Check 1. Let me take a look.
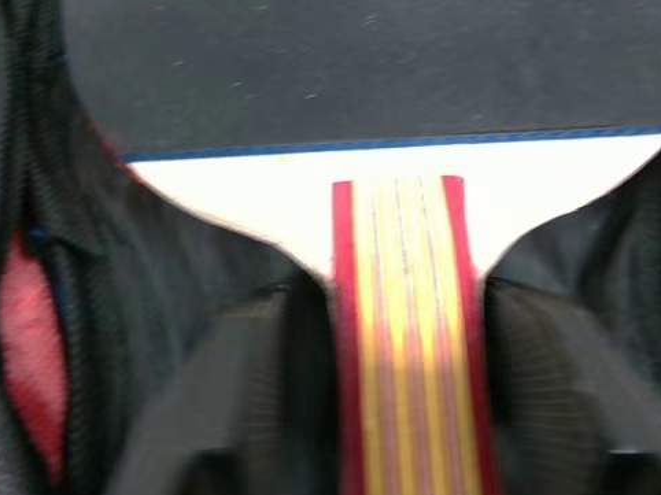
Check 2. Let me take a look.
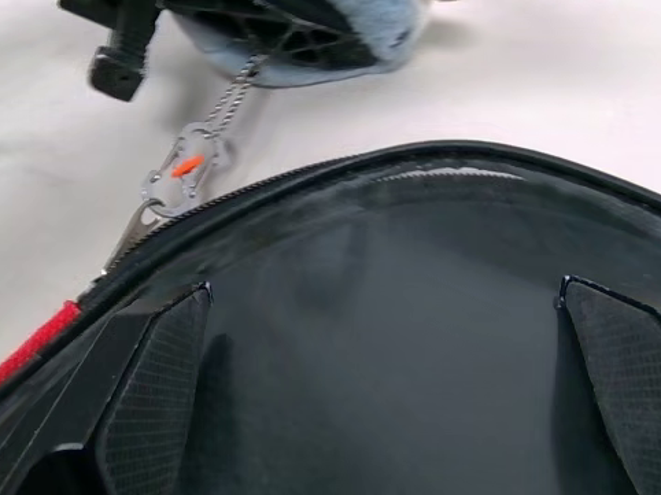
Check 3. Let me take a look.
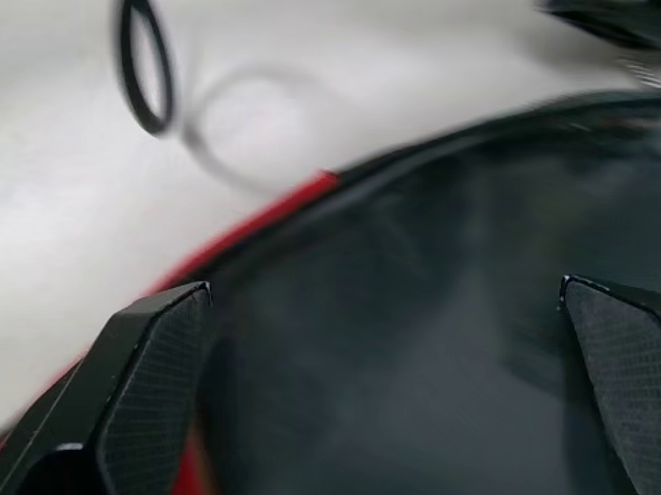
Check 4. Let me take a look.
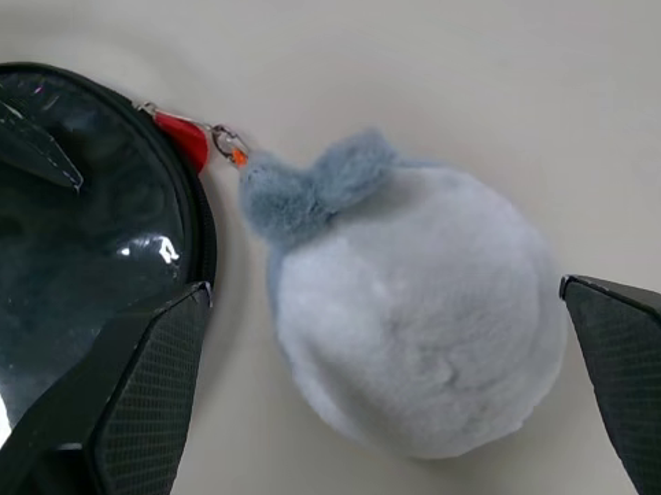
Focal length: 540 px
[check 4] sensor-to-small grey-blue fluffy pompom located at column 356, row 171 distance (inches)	5.1
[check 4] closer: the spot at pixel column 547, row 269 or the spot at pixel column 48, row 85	spot at pixel column 547, row 269
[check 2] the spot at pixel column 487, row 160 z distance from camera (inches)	5.3
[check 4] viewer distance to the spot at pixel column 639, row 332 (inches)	3.1
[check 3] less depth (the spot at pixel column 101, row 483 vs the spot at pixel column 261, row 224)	spot at pixel column 101, row 483
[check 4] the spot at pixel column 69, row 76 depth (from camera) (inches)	8.3
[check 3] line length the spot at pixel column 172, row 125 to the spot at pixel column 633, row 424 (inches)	6.1
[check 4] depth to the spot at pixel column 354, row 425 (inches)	5.3
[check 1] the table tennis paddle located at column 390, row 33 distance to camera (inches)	4.5
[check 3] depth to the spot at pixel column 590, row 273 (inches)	4.2
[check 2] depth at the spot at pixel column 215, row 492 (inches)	3.5
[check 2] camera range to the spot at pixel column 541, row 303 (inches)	4.6
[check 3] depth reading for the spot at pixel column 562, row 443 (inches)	3.8
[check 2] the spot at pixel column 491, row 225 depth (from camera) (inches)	5.1
